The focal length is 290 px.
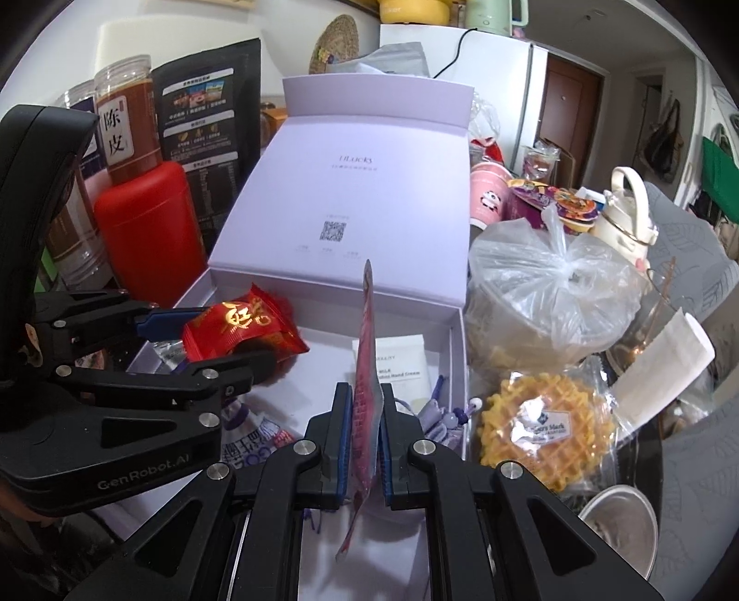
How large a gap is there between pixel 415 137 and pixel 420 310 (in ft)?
0.627

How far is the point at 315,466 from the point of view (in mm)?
74

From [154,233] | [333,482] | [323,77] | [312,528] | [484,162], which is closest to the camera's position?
[333,482]

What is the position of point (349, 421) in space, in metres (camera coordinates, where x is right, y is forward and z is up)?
(-0.005, 0.093, -0.036)

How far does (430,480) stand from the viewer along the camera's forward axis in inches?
2.59

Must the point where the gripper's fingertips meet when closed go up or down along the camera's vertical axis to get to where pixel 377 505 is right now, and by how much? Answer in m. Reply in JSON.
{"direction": "down", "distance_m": 0.059}

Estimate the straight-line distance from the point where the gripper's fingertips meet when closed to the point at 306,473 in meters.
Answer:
0.062

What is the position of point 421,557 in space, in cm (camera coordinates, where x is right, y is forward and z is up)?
(3.4, 11.9, -14.0)

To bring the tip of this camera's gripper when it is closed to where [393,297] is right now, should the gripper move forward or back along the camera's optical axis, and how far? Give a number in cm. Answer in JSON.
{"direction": "forward", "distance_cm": 7.9}

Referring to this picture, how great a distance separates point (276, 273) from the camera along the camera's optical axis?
219 millimetres

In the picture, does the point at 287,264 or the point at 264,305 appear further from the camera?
the point at 287,264

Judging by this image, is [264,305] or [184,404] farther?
[264,305]

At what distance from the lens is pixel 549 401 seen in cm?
15.2

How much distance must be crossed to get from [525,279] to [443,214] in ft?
0.297

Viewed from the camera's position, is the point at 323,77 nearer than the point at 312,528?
No

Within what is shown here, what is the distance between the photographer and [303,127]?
10.85 inches

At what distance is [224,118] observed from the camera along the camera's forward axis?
0.718ft

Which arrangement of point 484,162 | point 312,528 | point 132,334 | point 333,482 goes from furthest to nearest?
point 484,162 → point 312,528 → point 132,334 → point 333,482

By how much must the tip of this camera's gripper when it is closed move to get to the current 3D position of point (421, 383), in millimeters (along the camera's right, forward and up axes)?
(38, 56, -8)

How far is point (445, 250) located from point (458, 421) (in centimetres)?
13.1

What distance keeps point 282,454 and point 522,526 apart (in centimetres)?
6.5

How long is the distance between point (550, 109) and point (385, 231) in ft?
12.189

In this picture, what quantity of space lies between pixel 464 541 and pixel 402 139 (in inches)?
12.37

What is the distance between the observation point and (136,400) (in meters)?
0.072

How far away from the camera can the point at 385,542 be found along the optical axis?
133 millimetres

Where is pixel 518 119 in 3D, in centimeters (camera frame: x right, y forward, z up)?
(44.7, 58.3, 56.4)

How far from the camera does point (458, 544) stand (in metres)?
0.040
